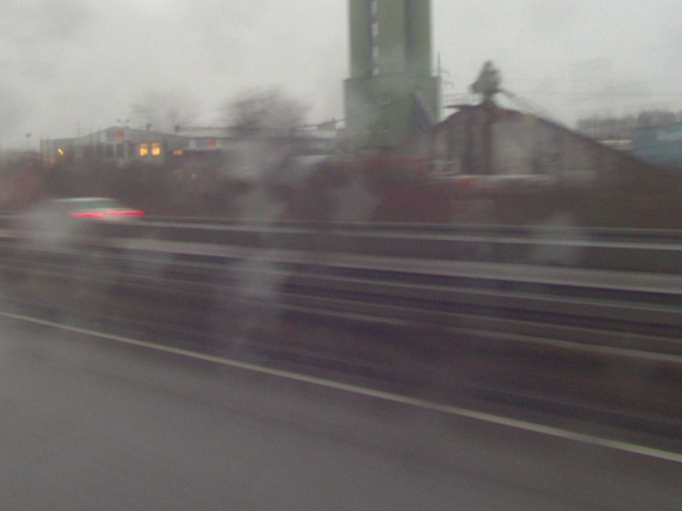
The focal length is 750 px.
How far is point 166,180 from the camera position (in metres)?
44.0

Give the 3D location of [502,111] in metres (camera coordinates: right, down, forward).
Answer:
(15.81, -13.77, 73.72)

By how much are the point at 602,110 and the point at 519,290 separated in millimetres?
15678

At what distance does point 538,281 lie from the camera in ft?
22.5

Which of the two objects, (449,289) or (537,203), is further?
(537,203)

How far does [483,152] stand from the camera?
74.8 meters

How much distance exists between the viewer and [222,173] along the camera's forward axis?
126 ft

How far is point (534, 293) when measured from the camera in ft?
21.7

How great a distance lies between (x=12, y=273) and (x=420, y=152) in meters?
20.7

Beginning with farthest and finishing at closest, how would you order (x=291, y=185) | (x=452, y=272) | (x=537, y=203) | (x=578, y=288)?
1. (x=291, y=185)
2. (x=537, y=203)
3. (x=452, y=272)
4. (x=578, y=288)

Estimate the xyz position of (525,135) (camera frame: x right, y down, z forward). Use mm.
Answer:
(17749, -11289, 72527)

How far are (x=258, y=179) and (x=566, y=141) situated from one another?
44158mm

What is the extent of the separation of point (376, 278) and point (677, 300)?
279 cm

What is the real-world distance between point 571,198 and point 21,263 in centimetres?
1509

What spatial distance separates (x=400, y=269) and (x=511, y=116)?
6890cm

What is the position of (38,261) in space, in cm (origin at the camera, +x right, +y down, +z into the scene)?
(-450, 10, 1099)

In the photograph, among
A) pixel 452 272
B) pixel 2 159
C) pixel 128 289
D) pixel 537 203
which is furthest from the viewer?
pixel 2 159

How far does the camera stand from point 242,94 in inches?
1432

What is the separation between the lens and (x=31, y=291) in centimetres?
1079

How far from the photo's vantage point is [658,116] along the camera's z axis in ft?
70.8

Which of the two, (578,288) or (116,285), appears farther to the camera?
(116,285)

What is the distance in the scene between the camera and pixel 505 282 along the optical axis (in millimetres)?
7044

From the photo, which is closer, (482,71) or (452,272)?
(452,272)
